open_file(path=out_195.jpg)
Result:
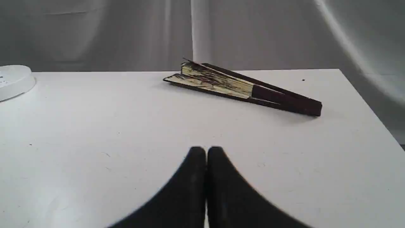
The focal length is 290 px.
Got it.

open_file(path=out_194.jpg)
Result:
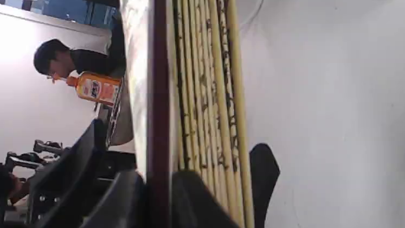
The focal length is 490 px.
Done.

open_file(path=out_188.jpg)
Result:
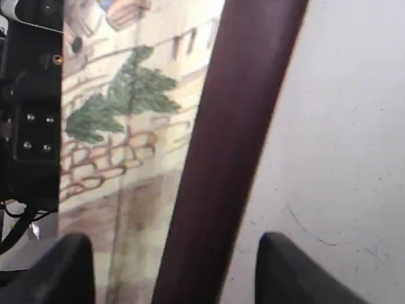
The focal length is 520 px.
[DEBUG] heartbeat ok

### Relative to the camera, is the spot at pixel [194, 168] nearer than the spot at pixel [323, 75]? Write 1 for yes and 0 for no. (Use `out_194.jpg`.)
1

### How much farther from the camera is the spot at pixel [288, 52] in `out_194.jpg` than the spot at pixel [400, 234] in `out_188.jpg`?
26.9 cm.

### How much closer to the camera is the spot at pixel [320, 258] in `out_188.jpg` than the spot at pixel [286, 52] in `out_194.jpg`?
22.7 cm.

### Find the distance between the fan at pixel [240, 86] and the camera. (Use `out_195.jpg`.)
58.8 cm.

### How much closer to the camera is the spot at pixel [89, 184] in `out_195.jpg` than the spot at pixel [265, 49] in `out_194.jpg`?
18.5 cm.

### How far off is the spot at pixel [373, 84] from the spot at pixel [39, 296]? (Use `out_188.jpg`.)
23.2 cm.

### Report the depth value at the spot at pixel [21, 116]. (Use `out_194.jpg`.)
328.9 cm.

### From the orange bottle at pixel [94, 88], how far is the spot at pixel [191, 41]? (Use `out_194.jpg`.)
173.7 cm.

